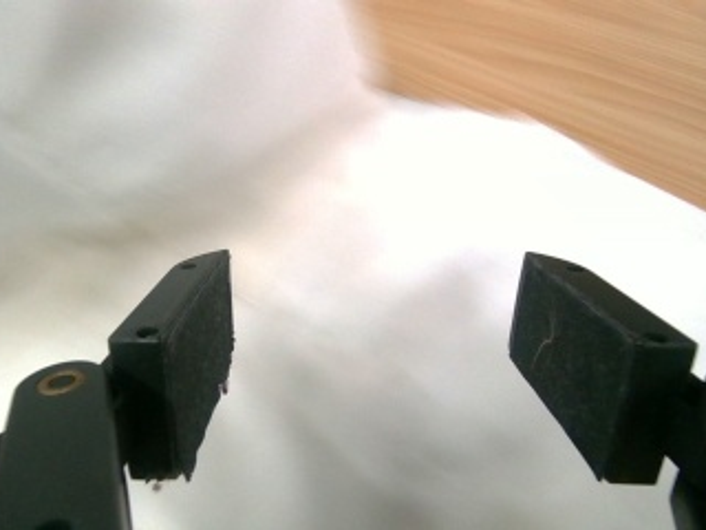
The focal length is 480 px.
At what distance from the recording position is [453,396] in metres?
0.170

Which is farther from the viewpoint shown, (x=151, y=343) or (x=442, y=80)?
(x=442, y=80)

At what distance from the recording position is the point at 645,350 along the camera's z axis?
72 millimetres

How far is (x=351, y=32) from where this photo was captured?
0.308 m

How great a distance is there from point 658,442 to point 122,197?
23.6 centimetres

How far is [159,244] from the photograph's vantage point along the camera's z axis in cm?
21.7

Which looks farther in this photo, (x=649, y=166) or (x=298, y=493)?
(x=649, y=166)

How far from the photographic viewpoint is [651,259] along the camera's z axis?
203 millimetres

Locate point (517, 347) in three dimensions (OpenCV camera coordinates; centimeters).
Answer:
(3.9, 2.0, 11.7)

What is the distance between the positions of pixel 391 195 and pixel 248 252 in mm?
73

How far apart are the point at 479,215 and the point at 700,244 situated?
0.294 feet

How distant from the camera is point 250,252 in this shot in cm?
21.2

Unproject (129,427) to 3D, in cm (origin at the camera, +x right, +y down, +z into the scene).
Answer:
(-3.4, 2.5, 7.1)

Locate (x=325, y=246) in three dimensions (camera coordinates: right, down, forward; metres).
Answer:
(-0.013, -0.008, 0.213)

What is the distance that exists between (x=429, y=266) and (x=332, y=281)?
0.041 meters

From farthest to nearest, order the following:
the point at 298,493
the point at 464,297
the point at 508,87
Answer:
1. the point at 508,87
2. the point at 464,297
3. the point at 298,493

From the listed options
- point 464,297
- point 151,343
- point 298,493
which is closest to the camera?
point 151,343

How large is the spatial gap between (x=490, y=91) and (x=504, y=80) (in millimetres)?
13

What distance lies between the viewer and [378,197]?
0.230 meters

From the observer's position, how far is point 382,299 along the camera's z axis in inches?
7.68

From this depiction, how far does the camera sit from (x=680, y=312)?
0.188 m

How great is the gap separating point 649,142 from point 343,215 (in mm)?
159

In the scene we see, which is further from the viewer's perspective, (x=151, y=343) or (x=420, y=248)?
(x=420, y=248)
